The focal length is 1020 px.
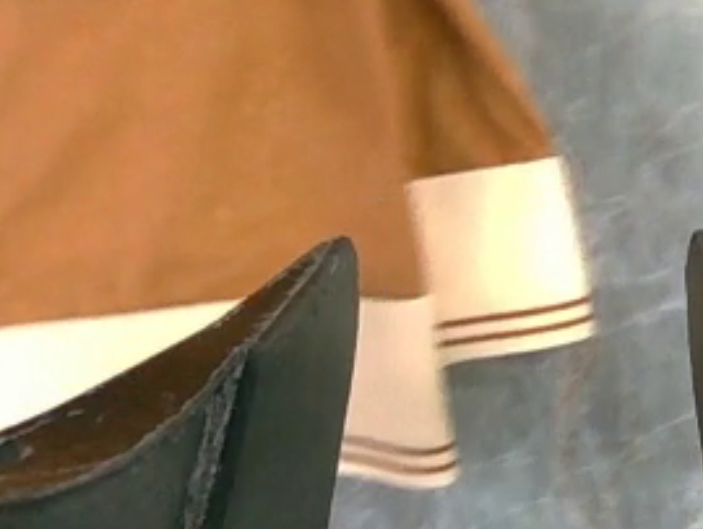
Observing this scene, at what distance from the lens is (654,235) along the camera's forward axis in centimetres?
19.5

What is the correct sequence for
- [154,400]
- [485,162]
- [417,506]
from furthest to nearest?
1. [417,506]
2. [485,162]
3. [154,400]

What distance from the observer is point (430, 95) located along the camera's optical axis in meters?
0.20

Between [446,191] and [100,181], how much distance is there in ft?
0.24

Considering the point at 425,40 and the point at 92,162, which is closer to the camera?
the point at 425,40

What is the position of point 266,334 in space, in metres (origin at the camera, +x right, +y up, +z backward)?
(-0.008, -0.007, -0.109)

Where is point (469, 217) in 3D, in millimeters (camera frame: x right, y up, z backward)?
(23, 9, -193)

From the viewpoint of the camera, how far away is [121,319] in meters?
0.22

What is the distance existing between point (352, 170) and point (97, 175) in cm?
5.4

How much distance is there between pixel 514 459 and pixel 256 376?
118 millimetres

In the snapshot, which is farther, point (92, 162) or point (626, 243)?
point (92, 162)

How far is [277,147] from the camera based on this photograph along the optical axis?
0.20 m

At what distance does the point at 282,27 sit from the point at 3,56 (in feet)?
0.20

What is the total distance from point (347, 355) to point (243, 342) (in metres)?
0.04

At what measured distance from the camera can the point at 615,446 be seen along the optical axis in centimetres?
20.1

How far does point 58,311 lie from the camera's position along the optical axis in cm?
22.0

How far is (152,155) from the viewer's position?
0.702 feet

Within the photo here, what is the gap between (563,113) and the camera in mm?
199

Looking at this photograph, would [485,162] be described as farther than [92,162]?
No

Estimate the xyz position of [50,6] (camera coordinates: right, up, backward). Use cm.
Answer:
(-6.1, 5.4, -21.9)

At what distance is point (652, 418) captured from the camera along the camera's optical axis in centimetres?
19.8

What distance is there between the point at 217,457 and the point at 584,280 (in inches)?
4.82

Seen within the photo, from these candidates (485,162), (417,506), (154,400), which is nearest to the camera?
(154,400)
